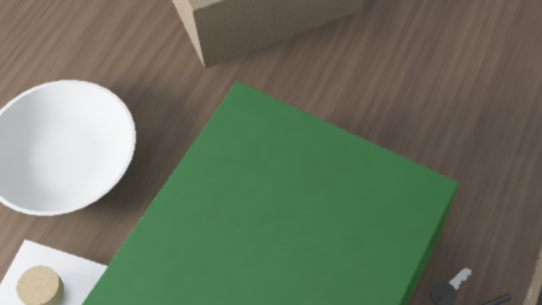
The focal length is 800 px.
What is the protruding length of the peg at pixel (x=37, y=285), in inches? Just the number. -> 0.6
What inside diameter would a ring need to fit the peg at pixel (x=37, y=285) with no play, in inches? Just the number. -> 1.3
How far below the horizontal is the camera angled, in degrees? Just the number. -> 62
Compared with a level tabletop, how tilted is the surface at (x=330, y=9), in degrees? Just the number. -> 90
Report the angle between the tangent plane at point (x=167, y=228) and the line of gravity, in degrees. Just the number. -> 90
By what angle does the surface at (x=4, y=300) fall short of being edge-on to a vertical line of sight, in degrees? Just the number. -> 90
